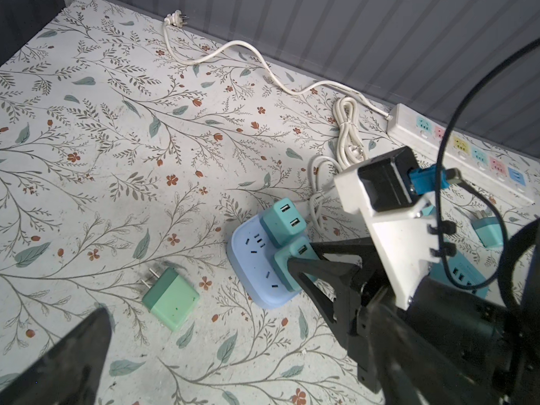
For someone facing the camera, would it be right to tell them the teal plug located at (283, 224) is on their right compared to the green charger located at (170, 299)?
No.

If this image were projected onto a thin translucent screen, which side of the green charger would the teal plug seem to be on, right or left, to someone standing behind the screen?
Left.

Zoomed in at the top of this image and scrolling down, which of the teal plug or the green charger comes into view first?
The teal plug.

